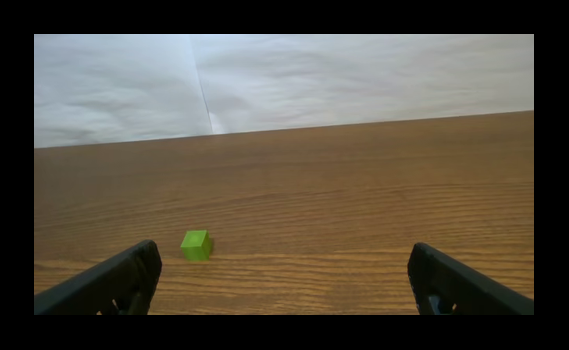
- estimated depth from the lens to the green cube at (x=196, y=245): 304 millimetres.
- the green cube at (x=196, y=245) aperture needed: 36 millimetres.
